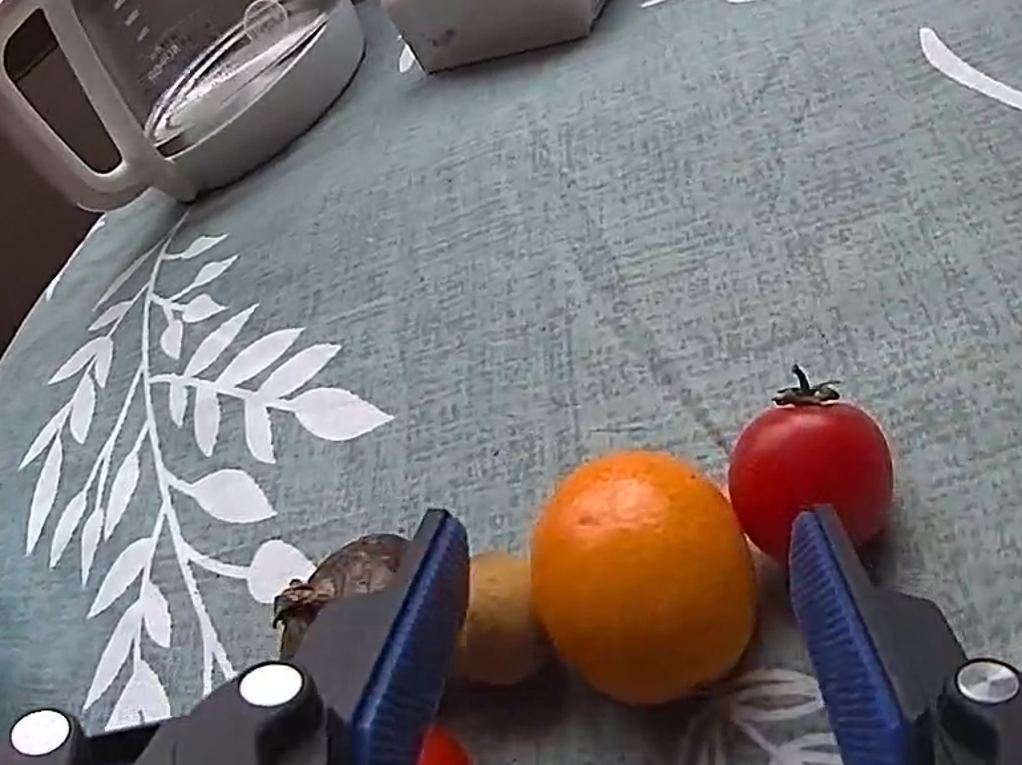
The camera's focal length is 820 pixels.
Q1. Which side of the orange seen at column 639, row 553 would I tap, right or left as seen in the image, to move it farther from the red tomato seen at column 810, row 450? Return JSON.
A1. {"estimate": "right"}

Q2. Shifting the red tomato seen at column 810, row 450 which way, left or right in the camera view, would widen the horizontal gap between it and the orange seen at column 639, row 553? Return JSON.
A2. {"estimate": "right"}

